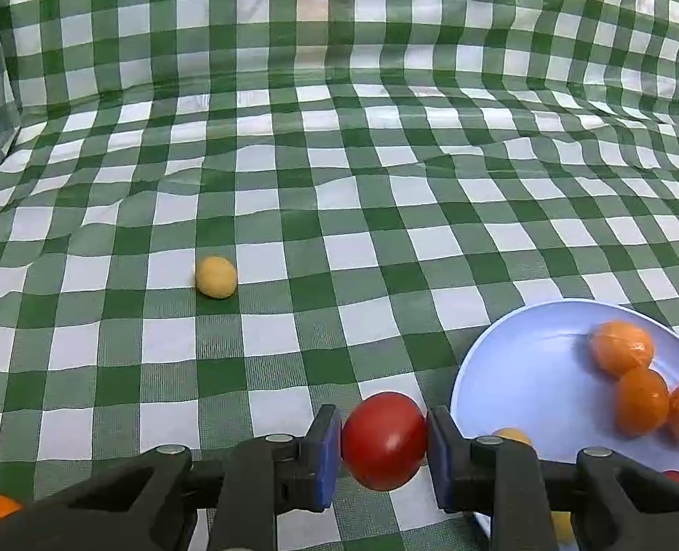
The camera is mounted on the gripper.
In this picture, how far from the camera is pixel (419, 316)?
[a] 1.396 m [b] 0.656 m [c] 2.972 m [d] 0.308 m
d
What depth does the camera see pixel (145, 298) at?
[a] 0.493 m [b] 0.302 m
b
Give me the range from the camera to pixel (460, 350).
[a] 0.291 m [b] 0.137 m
a
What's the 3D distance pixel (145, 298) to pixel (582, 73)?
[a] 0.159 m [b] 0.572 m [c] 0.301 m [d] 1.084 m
b
